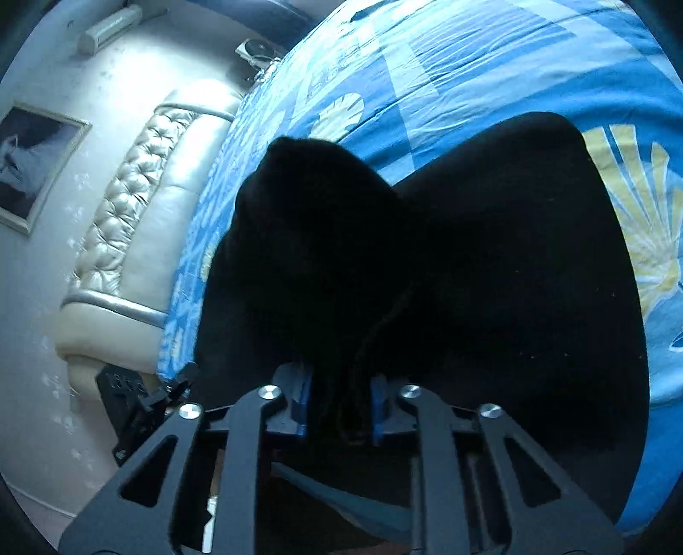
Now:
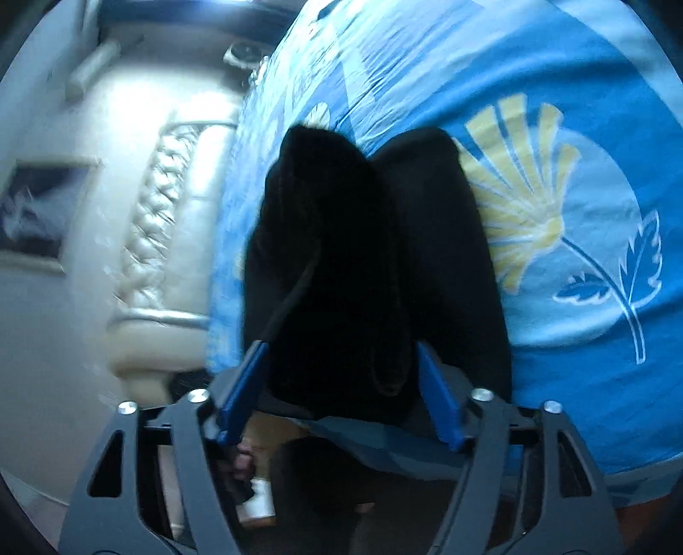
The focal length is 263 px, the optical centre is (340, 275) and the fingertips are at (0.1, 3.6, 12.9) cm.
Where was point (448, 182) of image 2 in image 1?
[589, 182]
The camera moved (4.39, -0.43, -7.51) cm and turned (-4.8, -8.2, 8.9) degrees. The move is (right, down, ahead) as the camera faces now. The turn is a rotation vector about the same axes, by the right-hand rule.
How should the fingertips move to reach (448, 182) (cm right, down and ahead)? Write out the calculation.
Same point in image 1: (589, 182)
Lens distortion: too large to triangulate
Depth by eye ≈ 12.5 cm
Right of the camera ≈ 5.7 cm
Down from the camera ≈ -5.0 cm
From the fingertips = (right, down, depth) - fingertips = (5.7, -5.0, 12.5) - (0.1, 3.6, 12.9) = (5.6, -8.6, -0.4) cm
Between the fingers? no
